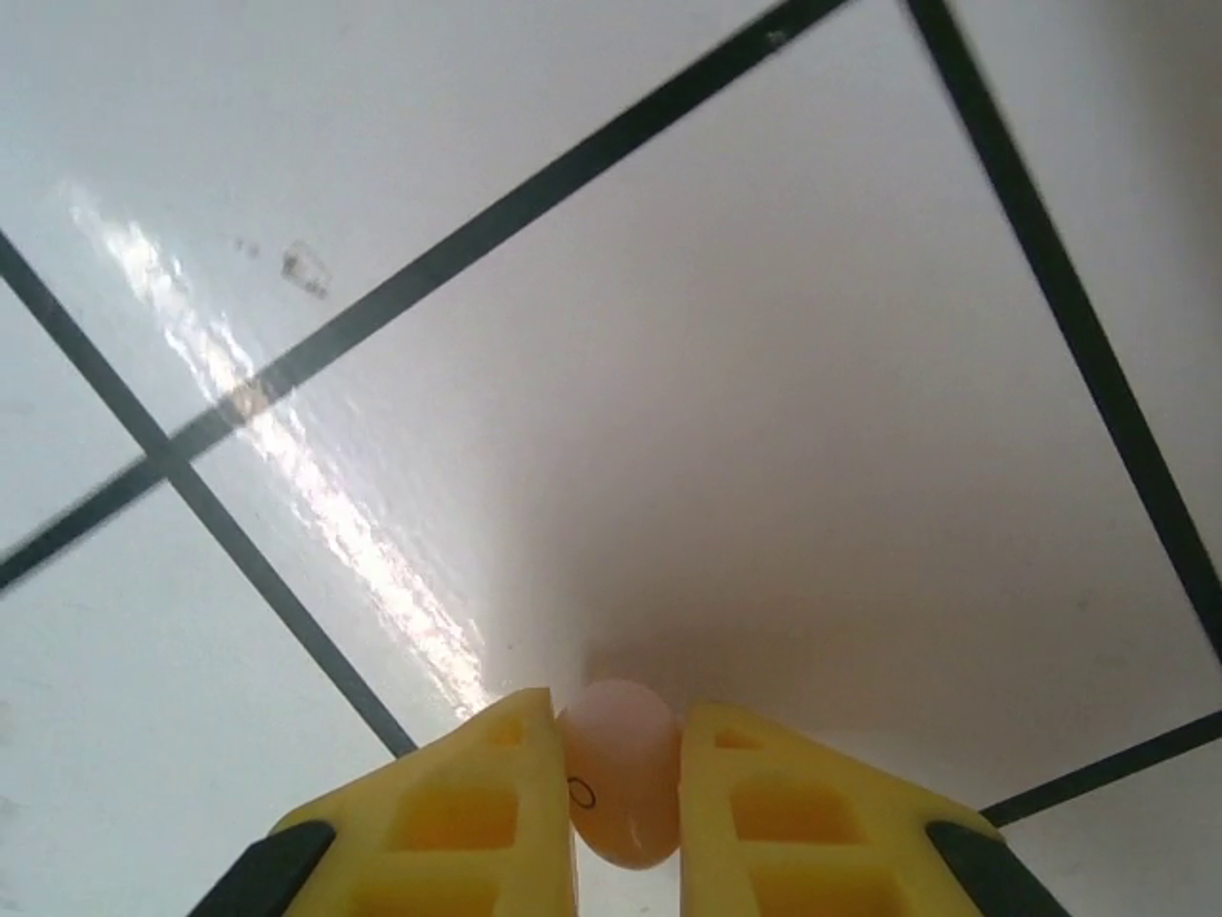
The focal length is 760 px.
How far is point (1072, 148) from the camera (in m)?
0.077
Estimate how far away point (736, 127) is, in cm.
7.8
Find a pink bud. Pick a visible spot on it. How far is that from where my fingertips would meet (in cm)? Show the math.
Where the fingertips would meet: pixel (627, 744), depth ≈ 9.3 cm
Pink bud: pixel (625, 770), depth ≈ 8.3 cm
Forward = object depth − fingertip depth = 8.3 − 9.3 = -1.0 cm
Right of the fingertips ≈ 0.0 cm
Down from the fingertips ≈ -0.1 cm
Distance = √(forward² + right² + down²) = √((-1.0)² + 0.0² + (-0.1)²) = 1.0 cm
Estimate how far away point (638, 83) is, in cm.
7.8
